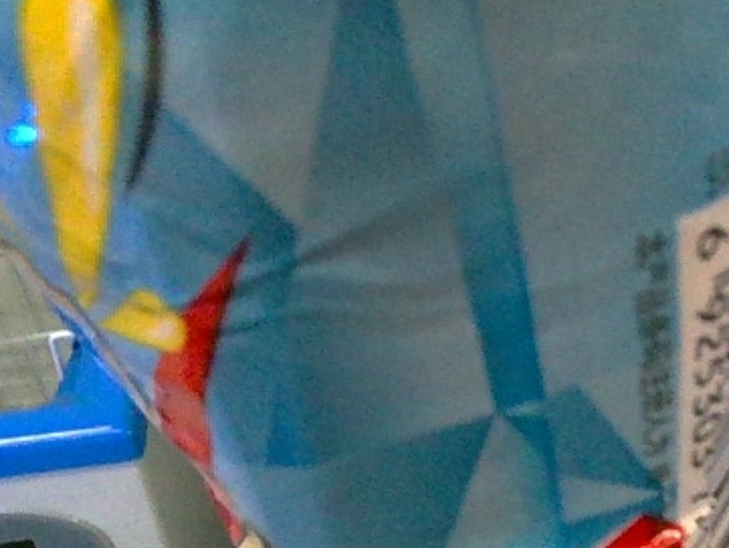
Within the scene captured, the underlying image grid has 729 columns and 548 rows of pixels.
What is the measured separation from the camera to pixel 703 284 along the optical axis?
5.8 centimetres

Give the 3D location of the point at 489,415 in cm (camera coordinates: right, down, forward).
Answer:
(0.9, 1.1, 5.9)

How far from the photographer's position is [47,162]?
59 millimetres

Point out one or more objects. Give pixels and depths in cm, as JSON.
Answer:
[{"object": "drink", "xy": [435, 356], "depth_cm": 5.9}]

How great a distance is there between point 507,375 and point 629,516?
15 millimetres

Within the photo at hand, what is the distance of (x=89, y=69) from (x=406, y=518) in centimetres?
3.8

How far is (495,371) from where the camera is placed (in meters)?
0.059

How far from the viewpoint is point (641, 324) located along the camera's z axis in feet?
0.190

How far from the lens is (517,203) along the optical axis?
0.185ft

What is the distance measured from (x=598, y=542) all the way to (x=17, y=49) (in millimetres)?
53

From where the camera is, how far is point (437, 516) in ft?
0.199

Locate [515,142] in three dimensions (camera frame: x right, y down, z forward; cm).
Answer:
(1.0, -0.9, 5.5)

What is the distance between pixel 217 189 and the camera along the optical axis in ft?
0.186

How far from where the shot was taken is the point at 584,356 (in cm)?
5.8
